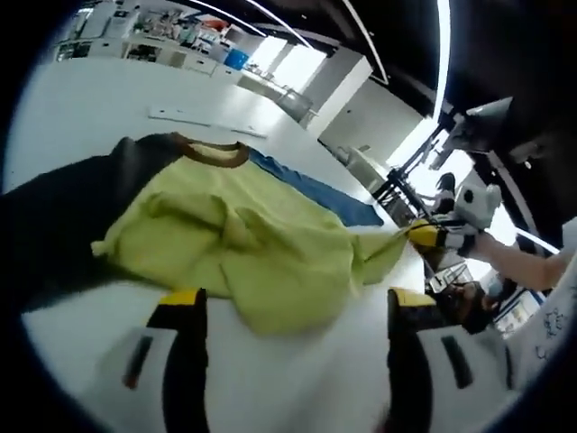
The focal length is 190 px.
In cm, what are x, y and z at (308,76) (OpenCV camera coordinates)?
(37.0, -386.6, 441.9)

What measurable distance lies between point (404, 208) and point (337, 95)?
3.122m

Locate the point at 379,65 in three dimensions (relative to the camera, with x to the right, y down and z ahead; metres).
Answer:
(1.912, -3.352, 3.072)

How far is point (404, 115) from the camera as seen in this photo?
3829 mm

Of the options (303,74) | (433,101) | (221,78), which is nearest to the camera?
(221,78)

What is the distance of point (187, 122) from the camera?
0.276m

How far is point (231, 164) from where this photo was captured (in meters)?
0.264

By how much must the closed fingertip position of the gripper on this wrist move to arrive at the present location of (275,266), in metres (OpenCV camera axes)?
(-0.016, -0.001, 0.041)

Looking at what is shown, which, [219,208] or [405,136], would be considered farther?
[405,136]

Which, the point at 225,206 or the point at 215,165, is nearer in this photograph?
the point at 225,206

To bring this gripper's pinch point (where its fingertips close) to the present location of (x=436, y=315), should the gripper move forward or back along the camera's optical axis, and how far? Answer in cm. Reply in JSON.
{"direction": "back", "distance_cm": 6.2}

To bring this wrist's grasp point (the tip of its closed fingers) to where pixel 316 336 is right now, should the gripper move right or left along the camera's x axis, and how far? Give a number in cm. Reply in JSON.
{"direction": "right", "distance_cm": 2.3}

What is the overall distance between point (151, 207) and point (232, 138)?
0.847 feet

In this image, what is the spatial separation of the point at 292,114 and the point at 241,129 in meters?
2.600

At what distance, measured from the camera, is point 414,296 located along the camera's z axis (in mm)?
83

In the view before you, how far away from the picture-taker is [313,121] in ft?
13.092

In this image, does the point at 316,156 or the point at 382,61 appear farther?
the point at 382,61

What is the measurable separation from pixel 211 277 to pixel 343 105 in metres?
4.950

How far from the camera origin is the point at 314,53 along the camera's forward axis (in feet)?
13.891

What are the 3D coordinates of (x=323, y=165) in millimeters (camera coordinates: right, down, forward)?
(85, -143, 577)

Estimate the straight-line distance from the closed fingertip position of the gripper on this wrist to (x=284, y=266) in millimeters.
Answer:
43

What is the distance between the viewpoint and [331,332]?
167mm

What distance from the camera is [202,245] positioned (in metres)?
0.141

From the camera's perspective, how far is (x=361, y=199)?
59.2 centimetres

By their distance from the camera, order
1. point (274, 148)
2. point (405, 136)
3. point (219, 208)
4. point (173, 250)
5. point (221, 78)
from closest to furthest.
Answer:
point (173, 250), point (219, 208), point (274, 148), point (221, 78), point (405, 136)

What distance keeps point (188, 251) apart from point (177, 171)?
0.110 m

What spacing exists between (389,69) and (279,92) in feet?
9.275
